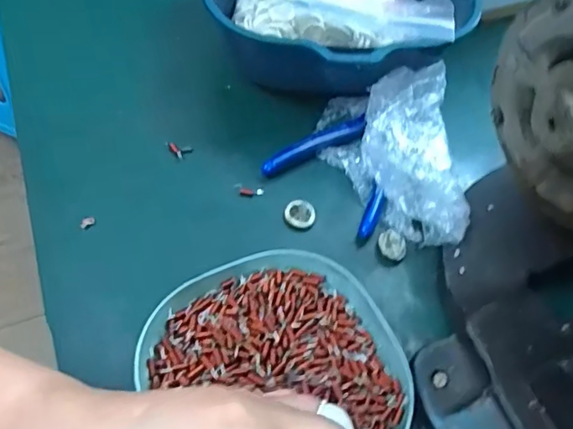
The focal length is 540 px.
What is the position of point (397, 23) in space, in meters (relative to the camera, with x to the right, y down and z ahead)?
(0.078, -0.134, 0.381)

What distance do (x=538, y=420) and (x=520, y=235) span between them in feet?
0.39

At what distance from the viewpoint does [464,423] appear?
0.28m

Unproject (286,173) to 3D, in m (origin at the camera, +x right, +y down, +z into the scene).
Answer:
(0.000, -0.030, 0.388)

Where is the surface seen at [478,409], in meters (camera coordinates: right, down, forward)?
(0.100, 0.101, 0.280)

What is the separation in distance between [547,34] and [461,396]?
193mm

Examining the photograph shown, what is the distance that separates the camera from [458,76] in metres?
0.47

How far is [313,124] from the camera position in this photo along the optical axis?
40.6cm

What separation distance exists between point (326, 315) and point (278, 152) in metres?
0.13

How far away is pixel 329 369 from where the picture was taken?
30.0cm

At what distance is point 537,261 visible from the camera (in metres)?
0.33

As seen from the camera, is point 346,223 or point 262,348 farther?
point 346,223

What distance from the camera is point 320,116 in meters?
0.41

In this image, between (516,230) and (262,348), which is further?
(516,230)

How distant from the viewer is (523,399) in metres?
0.28

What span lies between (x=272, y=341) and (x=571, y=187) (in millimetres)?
183

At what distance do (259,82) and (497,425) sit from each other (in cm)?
28.6

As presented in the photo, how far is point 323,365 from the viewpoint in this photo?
30.1cm

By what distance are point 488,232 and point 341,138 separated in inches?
4.82

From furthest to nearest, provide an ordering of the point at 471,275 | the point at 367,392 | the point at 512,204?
the point at 512,204 > the point at 471,275 > the point at 367,392

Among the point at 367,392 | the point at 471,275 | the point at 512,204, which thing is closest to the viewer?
the point at 367,392

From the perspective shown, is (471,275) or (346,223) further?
(346,223)

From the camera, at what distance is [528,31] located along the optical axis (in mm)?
283
